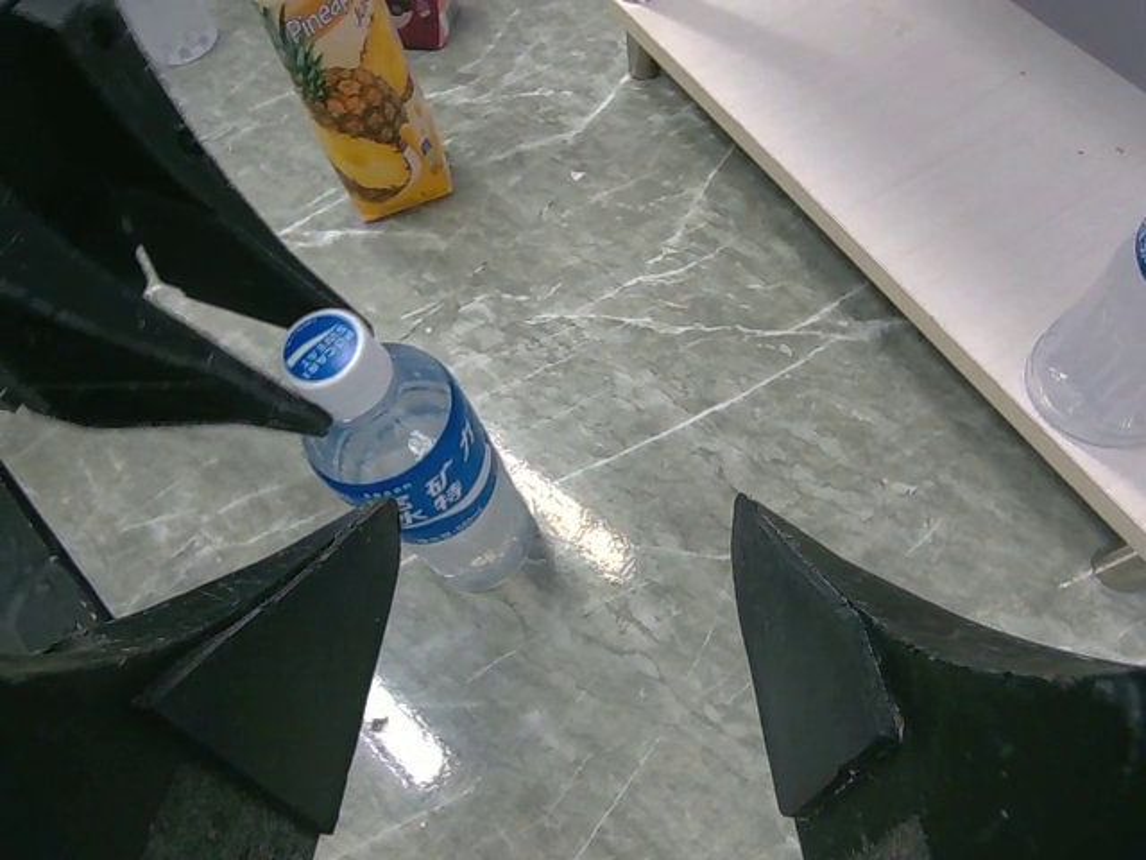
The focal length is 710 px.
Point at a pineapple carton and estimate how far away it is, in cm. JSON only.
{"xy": [341, 49], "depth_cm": 39.6}
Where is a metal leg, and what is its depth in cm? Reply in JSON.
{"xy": [1120, 568], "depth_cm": 34.5}
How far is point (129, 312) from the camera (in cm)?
18.5
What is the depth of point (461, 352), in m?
0.460
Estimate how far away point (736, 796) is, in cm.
33.6
